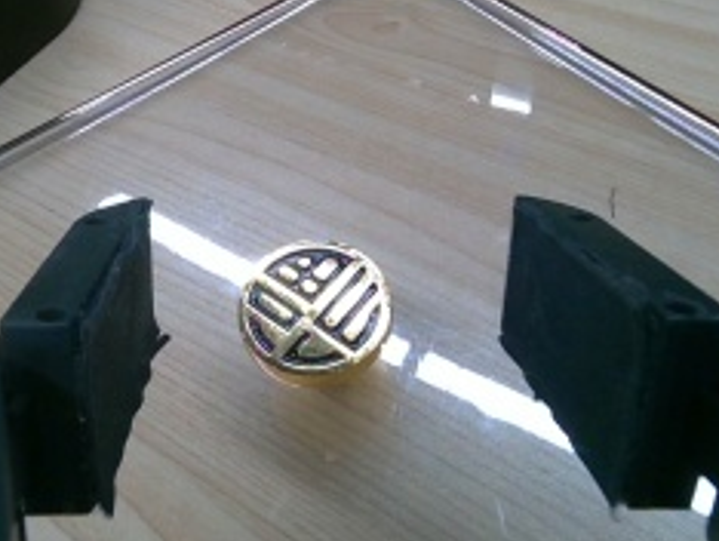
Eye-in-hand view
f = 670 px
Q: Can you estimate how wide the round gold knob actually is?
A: Looks like 0.031 meters.
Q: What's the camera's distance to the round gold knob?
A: Approximately 0.142 meters.
